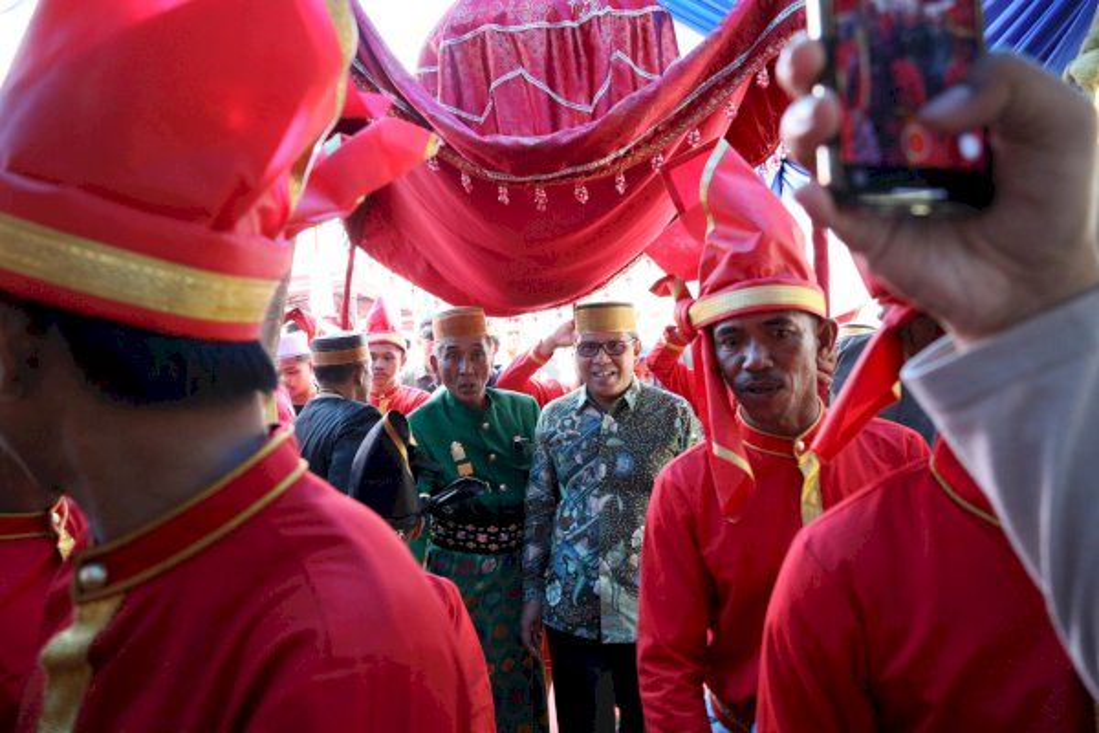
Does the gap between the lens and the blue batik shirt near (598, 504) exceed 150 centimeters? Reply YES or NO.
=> YES
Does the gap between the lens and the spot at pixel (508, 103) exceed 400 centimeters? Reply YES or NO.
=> NO
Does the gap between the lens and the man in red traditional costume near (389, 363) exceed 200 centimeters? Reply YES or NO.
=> YES
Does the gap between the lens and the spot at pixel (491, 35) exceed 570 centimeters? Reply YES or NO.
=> NO
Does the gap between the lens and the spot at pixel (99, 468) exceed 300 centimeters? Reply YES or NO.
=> NO
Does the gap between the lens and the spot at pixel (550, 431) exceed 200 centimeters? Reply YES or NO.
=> YES
